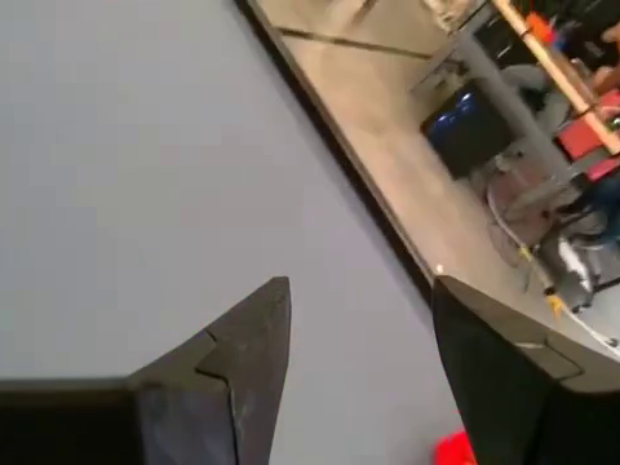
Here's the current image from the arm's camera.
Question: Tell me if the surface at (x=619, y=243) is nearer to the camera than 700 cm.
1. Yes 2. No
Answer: 1. Yes

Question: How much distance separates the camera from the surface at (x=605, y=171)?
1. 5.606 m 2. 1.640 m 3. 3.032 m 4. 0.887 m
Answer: 3. 3.032 m

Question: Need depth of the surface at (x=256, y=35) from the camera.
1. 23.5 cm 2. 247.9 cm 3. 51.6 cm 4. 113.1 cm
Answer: 3. 51.6 cm

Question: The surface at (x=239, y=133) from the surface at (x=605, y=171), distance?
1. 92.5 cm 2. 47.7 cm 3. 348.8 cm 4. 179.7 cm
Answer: 3. 348.8 cm

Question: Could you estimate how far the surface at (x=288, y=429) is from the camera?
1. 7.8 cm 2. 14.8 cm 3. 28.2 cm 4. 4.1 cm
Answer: 3. 28.2 cm

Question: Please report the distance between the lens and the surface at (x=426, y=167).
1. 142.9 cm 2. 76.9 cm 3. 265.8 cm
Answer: 3. 265.8 cm

